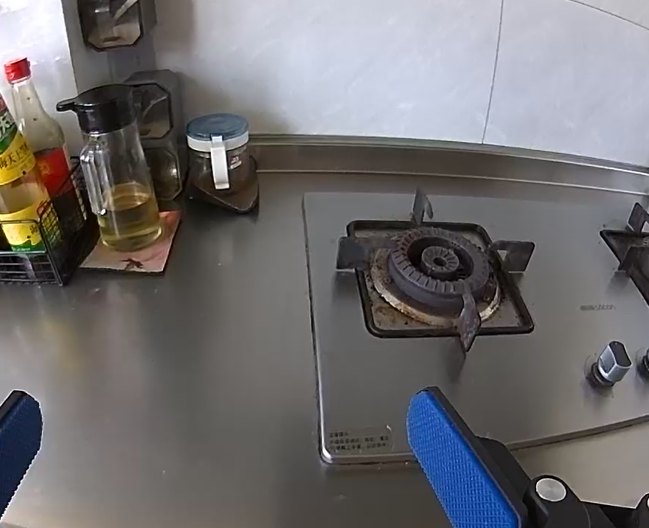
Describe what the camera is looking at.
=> This is a kitchen counter with a steel-coloured surface and a gas stove set into it on the right. Bottles, a glass oil jug and a lidded jar stand at the back left against a pale wall. Blue-padded gripper fingers reach in from the bottom and left edges.
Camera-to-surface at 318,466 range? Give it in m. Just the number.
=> 0.335
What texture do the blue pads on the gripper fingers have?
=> A fine grid of small bumps
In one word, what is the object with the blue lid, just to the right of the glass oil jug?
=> Jar
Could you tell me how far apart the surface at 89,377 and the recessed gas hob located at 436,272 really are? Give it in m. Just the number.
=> 0.373
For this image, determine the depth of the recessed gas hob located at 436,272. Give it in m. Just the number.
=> 0.490
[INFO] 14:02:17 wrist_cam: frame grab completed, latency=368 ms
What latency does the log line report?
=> The log line reports a latency of 368 ms.
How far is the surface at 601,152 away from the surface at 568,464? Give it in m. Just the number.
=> 0.647
